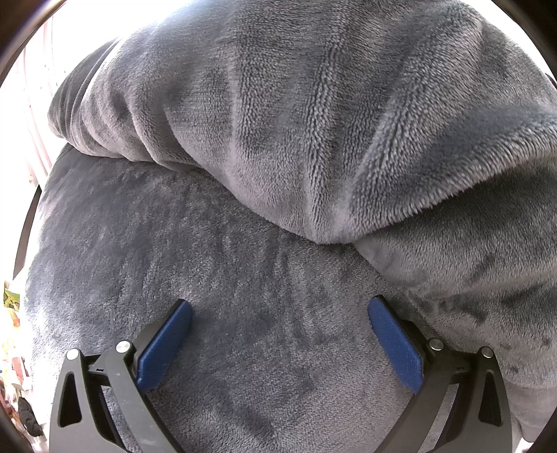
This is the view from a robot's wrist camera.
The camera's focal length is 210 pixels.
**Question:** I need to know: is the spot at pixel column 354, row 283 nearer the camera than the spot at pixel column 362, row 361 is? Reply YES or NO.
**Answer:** NO

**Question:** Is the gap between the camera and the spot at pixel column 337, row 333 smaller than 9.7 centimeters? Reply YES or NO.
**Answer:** NO

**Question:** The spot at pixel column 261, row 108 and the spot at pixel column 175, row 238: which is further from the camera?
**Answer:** The spot at pixel column 175, row 238

